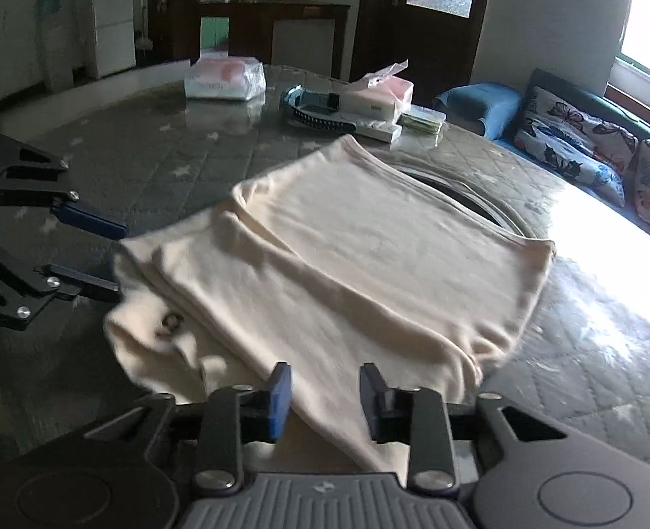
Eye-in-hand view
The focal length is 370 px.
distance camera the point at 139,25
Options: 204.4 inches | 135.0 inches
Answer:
135.0 inches
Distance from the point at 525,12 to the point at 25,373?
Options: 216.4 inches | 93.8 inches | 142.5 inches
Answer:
93.8 inches
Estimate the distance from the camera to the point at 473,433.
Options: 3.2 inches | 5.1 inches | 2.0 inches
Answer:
3.2 inches
